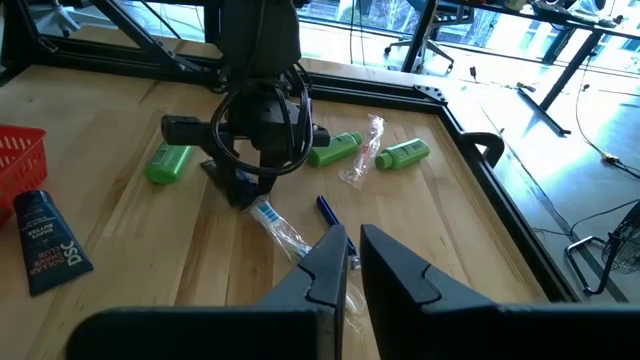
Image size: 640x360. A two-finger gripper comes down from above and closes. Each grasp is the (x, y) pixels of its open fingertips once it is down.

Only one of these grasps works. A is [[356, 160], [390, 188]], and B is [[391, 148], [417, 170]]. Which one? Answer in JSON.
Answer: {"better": "B", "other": "misses"}

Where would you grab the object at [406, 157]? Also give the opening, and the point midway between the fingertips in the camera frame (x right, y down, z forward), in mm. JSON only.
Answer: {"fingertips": [[374, 151], [410, 176]], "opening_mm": 72, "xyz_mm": [101, -24, 500]}

